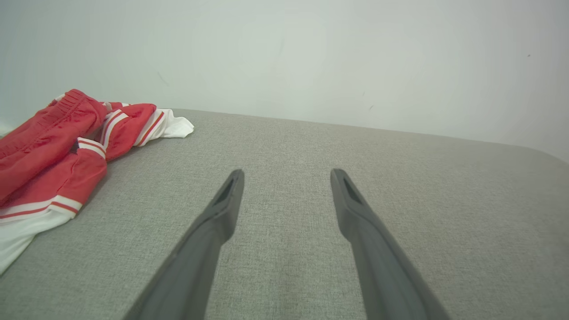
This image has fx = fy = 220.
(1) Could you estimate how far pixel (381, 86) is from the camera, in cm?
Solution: 58.7
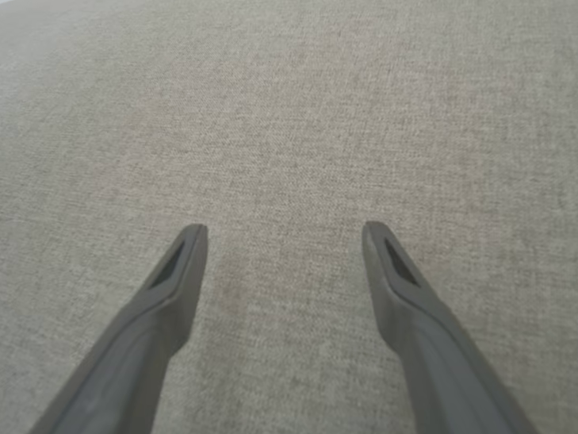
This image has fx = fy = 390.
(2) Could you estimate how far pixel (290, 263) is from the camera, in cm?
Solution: 11.6
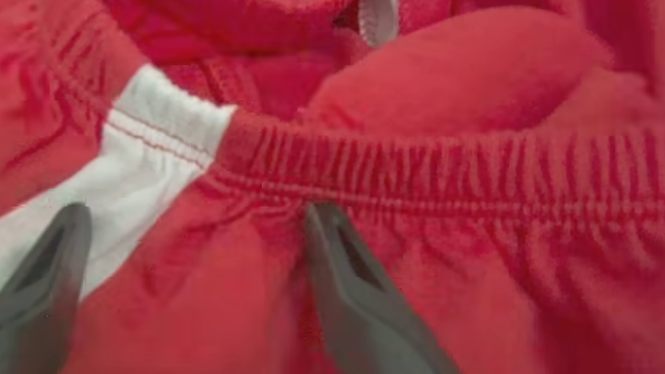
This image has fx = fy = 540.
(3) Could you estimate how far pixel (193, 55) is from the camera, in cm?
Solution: 14.2
